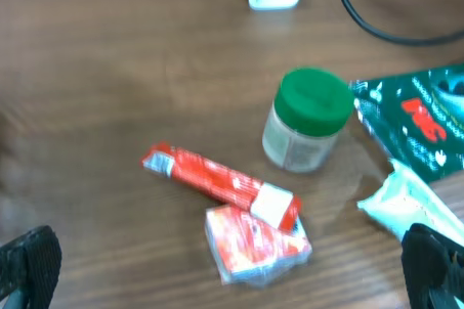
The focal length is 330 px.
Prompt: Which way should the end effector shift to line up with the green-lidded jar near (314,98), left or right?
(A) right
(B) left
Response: (A)

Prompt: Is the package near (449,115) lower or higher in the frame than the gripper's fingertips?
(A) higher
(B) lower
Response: (A)

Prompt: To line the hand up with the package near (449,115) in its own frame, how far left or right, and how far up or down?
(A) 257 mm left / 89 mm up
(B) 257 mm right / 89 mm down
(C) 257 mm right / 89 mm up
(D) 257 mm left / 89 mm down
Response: (B)

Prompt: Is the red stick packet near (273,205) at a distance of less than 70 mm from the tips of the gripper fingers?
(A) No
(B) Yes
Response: (A)

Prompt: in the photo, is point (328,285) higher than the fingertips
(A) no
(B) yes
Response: (A)

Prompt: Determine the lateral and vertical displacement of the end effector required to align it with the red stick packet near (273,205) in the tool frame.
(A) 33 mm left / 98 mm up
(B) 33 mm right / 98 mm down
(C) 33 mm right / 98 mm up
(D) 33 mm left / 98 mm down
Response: (B)

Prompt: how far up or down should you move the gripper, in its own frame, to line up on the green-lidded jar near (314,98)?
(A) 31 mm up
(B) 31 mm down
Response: (B)

